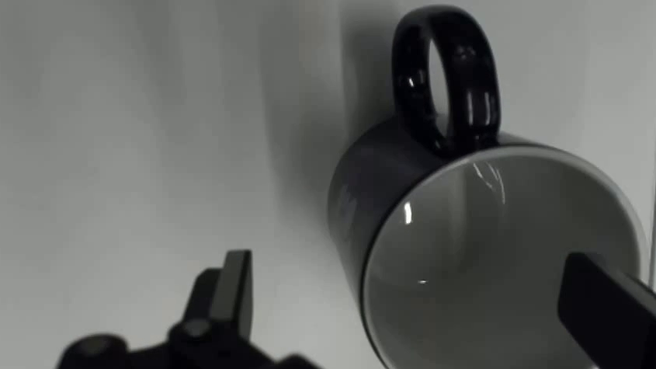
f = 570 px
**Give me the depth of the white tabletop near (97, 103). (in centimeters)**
24.5 centimeters

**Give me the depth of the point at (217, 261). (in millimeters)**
266 millimeters

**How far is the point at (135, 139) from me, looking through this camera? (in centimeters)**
25.0 centimeters

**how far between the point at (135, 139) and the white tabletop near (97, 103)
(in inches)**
0.9 inches

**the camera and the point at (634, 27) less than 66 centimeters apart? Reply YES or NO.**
YES

